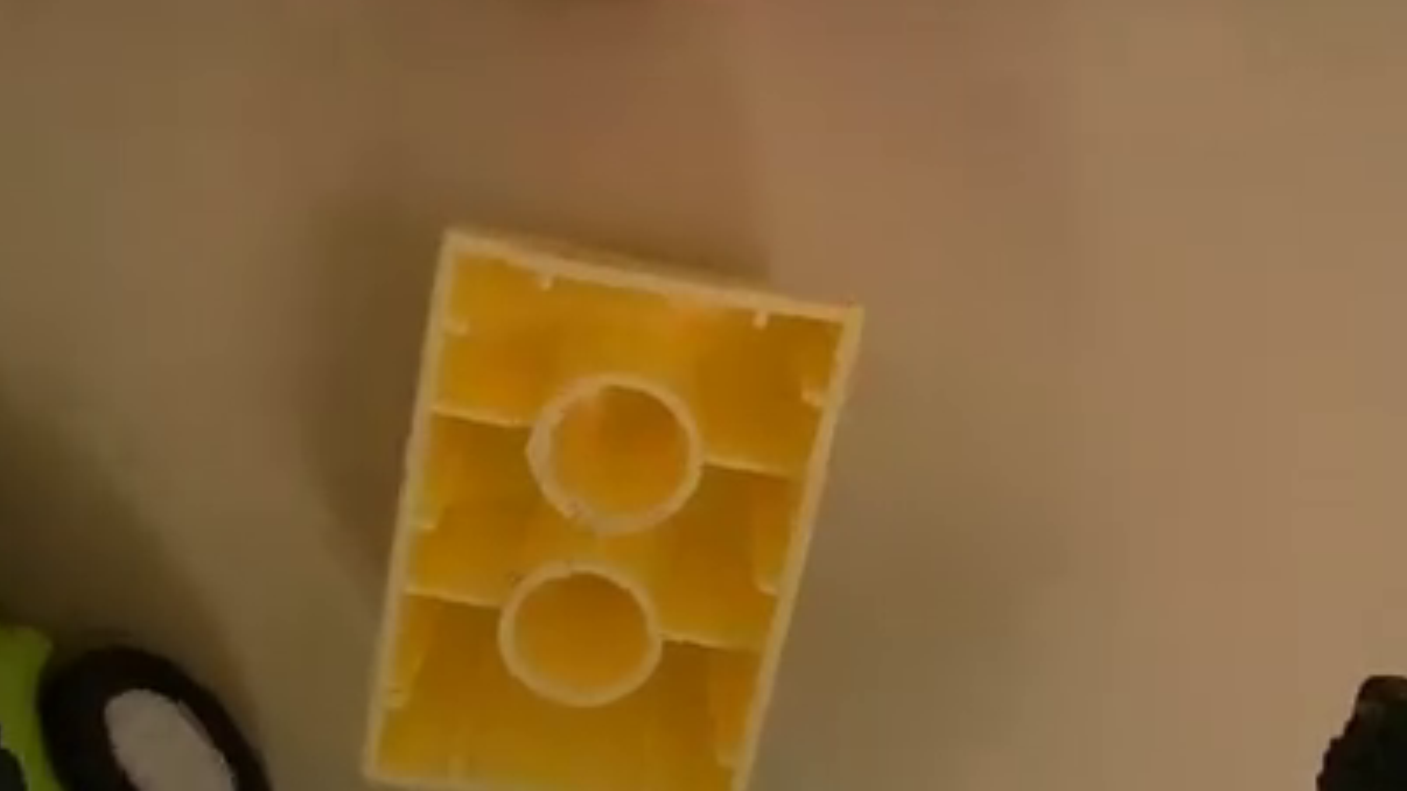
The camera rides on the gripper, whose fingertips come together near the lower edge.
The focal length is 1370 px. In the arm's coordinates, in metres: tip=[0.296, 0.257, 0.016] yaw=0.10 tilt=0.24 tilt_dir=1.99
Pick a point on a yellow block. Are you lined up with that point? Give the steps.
Yellow block: pixel (610, 533)
Where the gripper would land: (679, 627)
Offset right in the picture ≈ -0.006 m
Offset up in the picture ≈ 0.009 m
Picture right, in the arm's axes = (cos(yaw), sin(yaw)) = (cos(0.10), sin(0.10)) = (0.995, 0.100)
Picture up, in the arm's axes = (-sin(yaw), cos(yaw)) = (-0.100, 0.995)
Move = offset right × picture right + offset up × picture up = -0.006 × (0.995, 0.100) + 0.009 × (-0.100, 0.995) = (-0.007, 0.008) m
Goal = tip + move = (0.296, 0.257) + (-0.007, 0.008) = (0.289, 0.265) m
Distance to move = √((-0.007)² + 0.008²) = 0.011 m
Lined up (within 0.02 m)? 0.011 < 0.02, so yes
